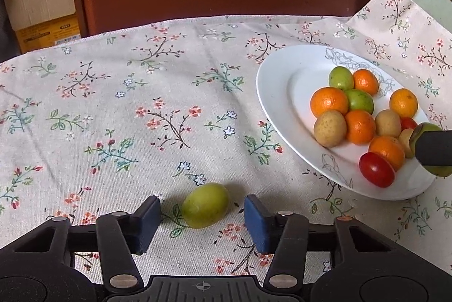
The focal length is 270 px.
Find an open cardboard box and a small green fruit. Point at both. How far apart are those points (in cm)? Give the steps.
Open cardboard box: pixel (39, 11), depth ≈ 34.3 cm
Small green fruit: pixel (205, 205), depth ≈ 15.2 cm
Gap across the image ≈ 35.4 cm
Depth gap = 34.3 - 15.2 = 19.1 cm
Distance = √(gap across the image² + depth gap²) = √(35.4² + 19.1²) = 40.2 cm
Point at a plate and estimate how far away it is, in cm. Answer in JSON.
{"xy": [280, 87], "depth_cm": 23.9}
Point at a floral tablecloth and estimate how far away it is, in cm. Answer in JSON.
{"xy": [116, 117], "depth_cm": 21.8}
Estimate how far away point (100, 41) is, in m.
0.28
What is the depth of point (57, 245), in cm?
7.2
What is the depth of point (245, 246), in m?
0.15
